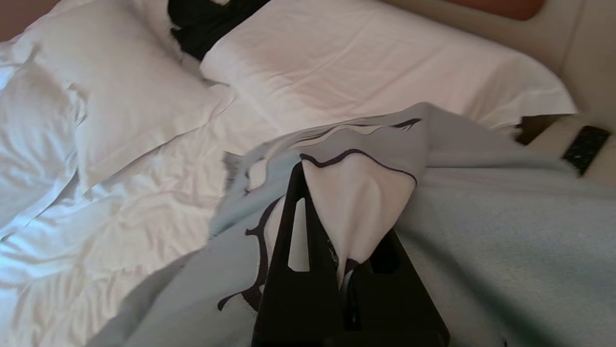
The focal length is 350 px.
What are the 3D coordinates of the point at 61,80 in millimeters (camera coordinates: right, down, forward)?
(-744, -280, 1036)

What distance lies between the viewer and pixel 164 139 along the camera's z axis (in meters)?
1.002

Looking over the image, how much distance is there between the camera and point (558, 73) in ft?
2.349

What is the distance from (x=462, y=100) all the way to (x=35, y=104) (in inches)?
44.51

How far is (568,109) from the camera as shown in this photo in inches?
28.34

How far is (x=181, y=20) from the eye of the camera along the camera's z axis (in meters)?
1.276

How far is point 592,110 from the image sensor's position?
2.357ft

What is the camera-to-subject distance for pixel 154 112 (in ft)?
3.199

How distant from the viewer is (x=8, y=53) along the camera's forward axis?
128.1 cm

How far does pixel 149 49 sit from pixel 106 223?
0.543m

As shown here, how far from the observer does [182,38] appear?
1272mm

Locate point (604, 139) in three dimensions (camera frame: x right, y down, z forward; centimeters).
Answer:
(59.4, -6.8, 70.2)

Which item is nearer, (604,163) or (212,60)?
(604,163)

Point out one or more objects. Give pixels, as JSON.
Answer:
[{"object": "penguin pillow", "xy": [496, 229]}]

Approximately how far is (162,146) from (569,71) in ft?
3.301

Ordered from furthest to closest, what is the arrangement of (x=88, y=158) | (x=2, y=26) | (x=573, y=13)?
(x=2, y=26), (x=88, y=158), (x=573, y=13)

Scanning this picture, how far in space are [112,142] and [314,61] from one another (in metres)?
0.589

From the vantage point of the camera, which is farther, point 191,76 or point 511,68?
point 191,76
